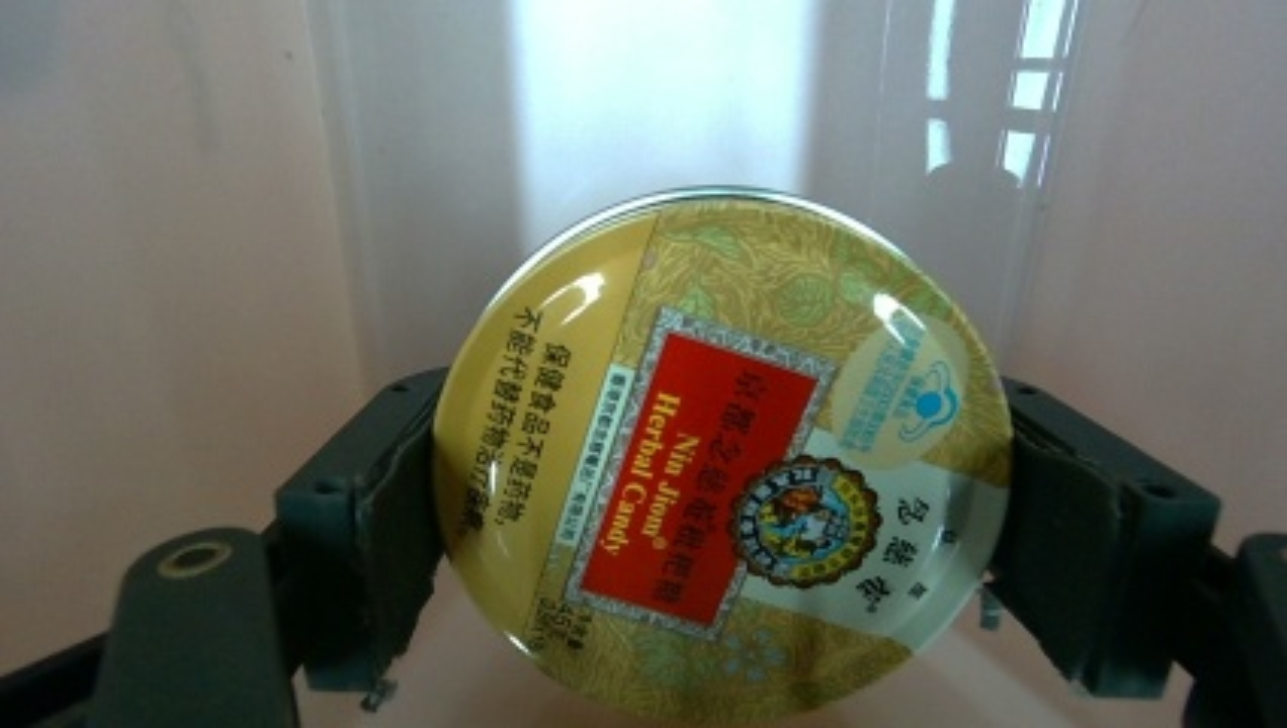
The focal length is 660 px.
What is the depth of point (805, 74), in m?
0.127
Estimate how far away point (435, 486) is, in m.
0.074
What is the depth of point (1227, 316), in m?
0.146
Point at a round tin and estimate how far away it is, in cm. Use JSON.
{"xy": [720, 426], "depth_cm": 6.8}
